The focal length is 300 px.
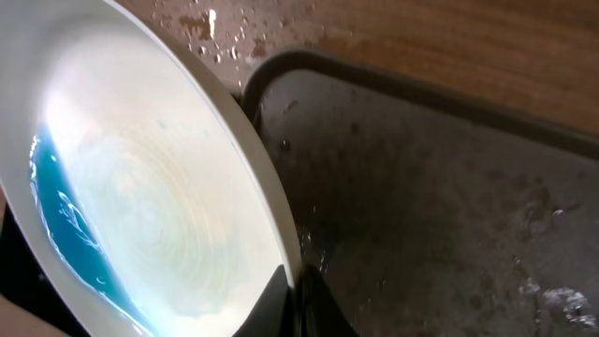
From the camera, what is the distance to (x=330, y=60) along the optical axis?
236 mm

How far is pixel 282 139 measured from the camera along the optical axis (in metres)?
0.257

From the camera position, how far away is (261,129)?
0.854 feet

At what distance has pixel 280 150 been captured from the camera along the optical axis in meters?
0.258

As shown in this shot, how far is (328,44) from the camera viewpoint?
9.64 inches

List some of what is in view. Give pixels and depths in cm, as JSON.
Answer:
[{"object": "wet grey tray", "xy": [440, 206], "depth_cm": 23.3}, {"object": "wooden table", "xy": [211, 33], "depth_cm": 26.8}]

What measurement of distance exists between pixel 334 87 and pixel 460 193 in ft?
0.415

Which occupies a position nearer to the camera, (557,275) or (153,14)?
(557,275)

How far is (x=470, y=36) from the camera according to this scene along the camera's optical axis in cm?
22.2

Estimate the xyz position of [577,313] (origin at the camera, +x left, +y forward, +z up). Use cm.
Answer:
(-20.2, 21.7, -10.5)

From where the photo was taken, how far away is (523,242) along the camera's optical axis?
0.221 meters

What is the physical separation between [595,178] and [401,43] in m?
0.164

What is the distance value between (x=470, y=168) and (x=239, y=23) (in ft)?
0.726

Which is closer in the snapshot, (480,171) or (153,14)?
(480,171)

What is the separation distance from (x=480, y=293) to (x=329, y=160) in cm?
15.4

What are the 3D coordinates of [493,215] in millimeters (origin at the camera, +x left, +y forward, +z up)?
(-147, 224, -36)

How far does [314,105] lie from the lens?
248mm

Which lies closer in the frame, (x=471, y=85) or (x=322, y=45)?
(x=471, y=85)
